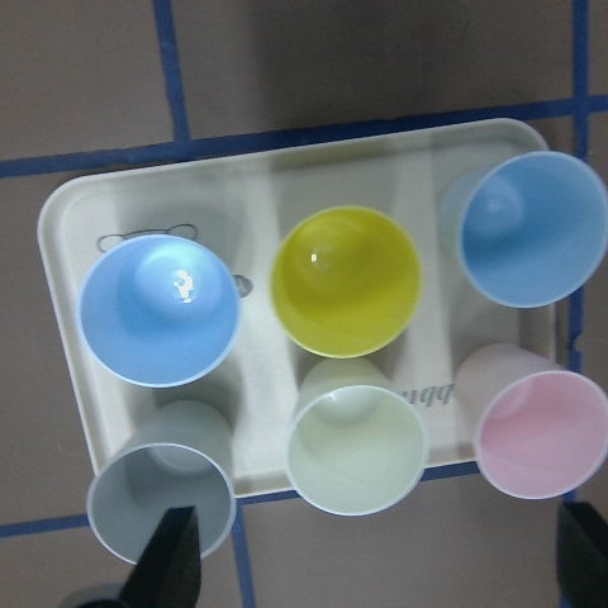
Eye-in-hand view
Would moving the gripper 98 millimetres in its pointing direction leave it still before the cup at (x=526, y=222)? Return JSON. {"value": true}
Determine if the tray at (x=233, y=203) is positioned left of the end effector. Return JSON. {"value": true}
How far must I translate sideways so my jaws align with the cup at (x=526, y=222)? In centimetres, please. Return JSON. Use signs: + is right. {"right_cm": 9.9}
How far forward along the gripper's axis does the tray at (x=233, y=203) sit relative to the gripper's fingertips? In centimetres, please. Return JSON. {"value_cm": 20.1}
